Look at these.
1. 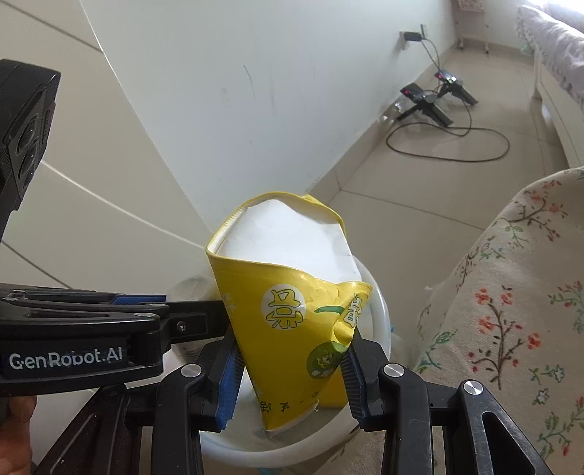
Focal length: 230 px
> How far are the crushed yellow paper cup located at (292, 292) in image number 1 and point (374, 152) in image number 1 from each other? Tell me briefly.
roughly 90.5 centimetres
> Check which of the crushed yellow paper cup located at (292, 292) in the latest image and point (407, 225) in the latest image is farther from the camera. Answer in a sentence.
It would be point (407, 225) in the latest image.
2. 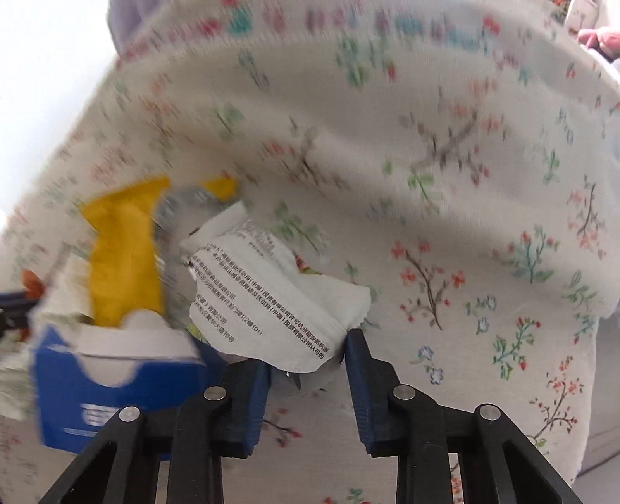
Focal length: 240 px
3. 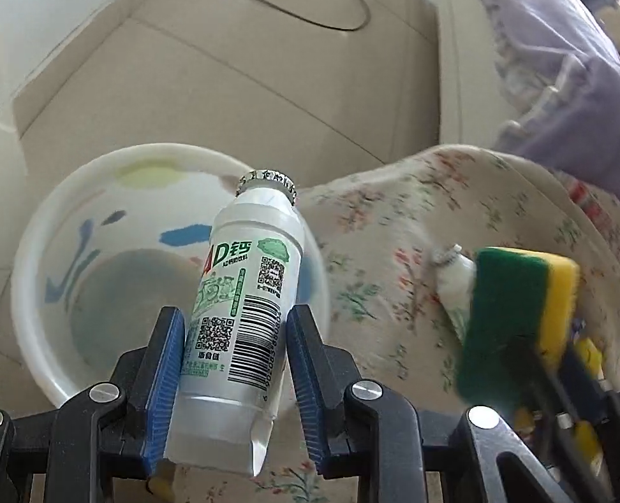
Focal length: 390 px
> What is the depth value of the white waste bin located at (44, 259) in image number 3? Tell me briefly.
Maybe 19.8 centimetres.
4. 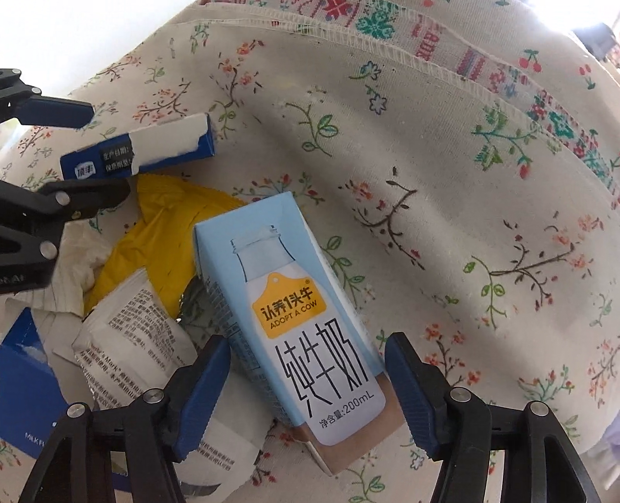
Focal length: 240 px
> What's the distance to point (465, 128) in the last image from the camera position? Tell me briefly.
About 10.3 centimetres.
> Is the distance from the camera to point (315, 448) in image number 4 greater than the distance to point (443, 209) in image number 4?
no
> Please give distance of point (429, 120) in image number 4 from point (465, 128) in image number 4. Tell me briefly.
approx 2.1 centimetres
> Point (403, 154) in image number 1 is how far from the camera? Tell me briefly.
Somewhere near 78.7 centimetres.
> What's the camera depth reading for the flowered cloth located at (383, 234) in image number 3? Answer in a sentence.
It's roughly 29.6 centimetres from the lens.
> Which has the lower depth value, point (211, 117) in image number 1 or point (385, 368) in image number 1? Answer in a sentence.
It's point (385, 368) in image number 1.
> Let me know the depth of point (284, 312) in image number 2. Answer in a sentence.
Point (284, 312) in image number 2 sits about 10.2 centimetres away.
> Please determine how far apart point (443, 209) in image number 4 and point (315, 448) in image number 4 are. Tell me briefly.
Looks like 14.0 centimetres.
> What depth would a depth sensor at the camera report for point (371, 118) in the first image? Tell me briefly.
Maybe 82.2 centimetres.
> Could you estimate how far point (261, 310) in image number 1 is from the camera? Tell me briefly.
About 8.4 centimetres from the camera.
